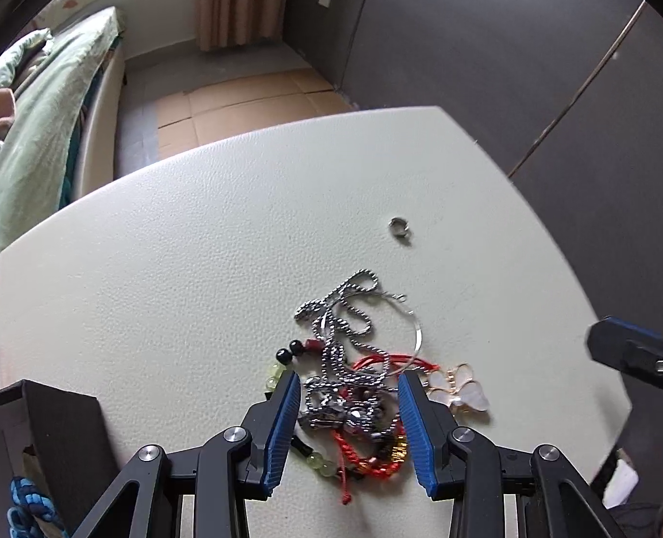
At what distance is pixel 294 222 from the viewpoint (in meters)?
0.173

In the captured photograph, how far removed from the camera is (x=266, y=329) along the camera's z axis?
14.1 cm

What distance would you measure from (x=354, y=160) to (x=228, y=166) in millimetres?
88

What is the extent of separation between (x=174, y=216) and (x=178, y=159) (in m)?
0.054

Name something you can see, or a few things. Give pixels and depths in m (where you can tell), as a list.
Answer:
- blue braided cord [30, 520]
- thin silver hoop [414, 337]
- silver ball chain [345, 312]
- black box [30, 427]
- pearly butterfly charm [463, 393]: 0.140 m
- small silver ring [398, 226]

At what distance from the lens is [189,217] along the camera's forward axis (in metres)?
0.163

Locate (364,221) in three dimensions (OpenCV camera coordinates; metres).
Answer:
(0.020, -0.029, 0.181)

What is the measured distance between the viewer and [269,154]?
19.7 centimetres

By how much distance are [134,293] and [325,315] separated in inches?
4.19

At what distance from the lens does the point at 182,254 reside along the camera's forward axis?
152 millimetres

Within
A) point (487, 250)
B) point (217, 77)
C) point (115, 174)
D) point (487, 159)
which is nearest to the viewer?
point (487, 250)

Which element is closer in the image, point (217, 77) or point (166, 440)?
point (166, 440)

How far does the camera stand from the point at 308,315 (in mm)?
148

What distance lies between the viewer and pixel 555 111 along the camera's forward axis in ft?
1.262

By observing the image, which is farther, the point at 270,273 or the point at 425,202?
the point at 425,202

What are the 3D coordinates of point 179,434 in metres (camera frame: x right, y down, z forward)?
(-0.073, 0.075, 0.110)

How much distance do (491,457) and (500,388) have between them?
10.6cm

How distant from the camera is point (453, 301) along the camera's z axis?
16.5 centimetres
